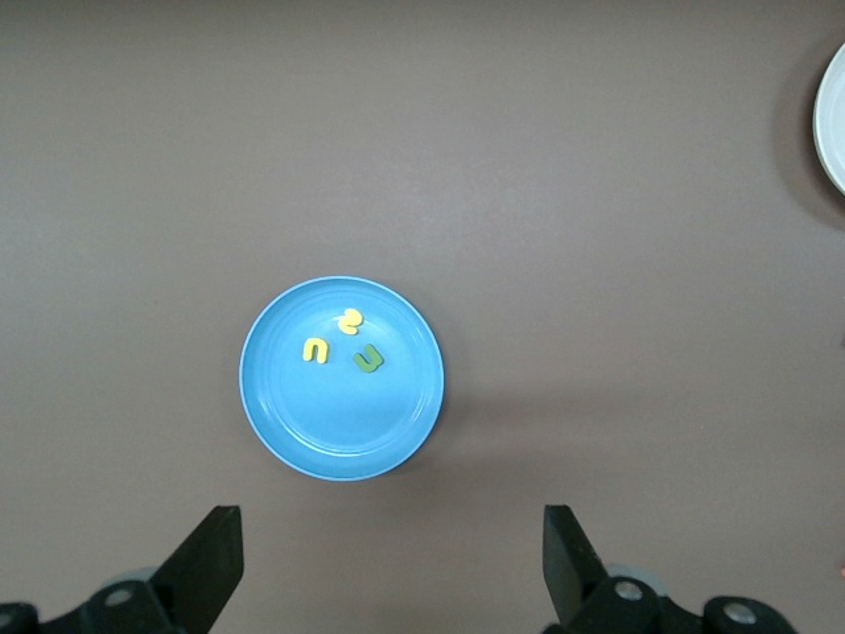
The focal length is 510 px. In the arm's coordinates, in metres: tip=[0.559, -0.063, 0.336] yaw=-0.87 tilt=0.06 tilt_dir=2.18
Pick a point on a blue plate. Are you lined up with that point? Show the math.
Blue plate: at (264, 385)
Where the gripper would land: (438, 360)
Gap right in the image ~ -0.172 m
Gap up in the image ~ -0.025 m
Image right, in the arm's axes = (cos(yaw), sin(yaw)) = (cos(-0.87), sin(-0.87)) = (0.645, -0.764)
Image up, in the arm's axes = (-sin(yaw), cos(yaw)) = (0.764, 0.645)
Move = gap right * image right + gap up * image up = -0.172 * (0.645, -0.764) + (-0.025) * (0.764, 0.645) = (-0.130, 0.115) m
New position = tip + move = (0.559, -0.063) + (-0.130, 0.115) = (0.429, 0.052) m
Length of the move = sqrt((-0.130)**2 + 0.115**2) = 0.174 m
Lined up (within 0.02 m)? 0.174 >= 0.02, so no
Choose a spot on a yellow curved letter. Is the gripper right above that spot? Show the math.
Yellow curved letter: at (316, 348)
Where the gripper would land: (438, 360)
Gap right in the image ~ -0.120 m
Gap up in the image ~ 0.011 m
Image right, in the arm's axes = (cos(yaw), sin(yaw)) = (cos(-0.87), sin(-0.87)) = (0.645, -0.764)
Image up, in the arm's axes = (-sin(yaw), cos(yaw)) = (0.764, 0.645)
Move = gap right * image right + gap up * image up = -0.120 * (0.645, -0.764) + 0.011 * (0.764, 0.645) = (-0.069, 0.099) m
New position = tip + move = (0.559, -0.063) + (-0.069, 0.099) = (0.490, 0.036) m
Length of the move = sqrt((-0.069)**2 + 0.099**2) = 0.121 m
Lined up (within 0.02 m)? 0.121 >= 0.02, so no
